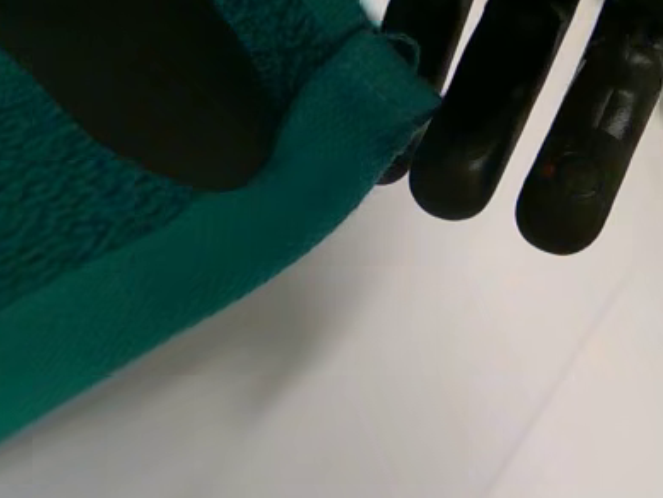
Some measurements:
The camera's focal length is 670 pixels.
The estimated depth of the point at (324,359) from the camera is 24.4 cm.
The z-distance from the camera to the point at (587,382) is 36.0 cm.
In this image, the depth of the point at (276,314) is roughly 23.4 cm.
